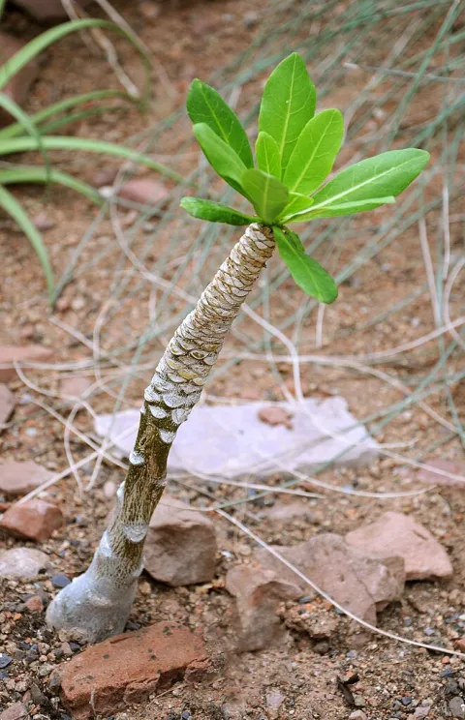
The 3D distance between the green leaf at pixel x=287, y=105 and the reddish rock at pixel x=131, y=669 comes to 34.3 cm.
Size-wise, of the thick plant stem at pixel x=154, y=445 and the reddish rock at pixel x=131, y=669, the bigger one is the thick plant stem.
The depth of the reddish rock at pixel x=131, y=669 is 70.6 cm.
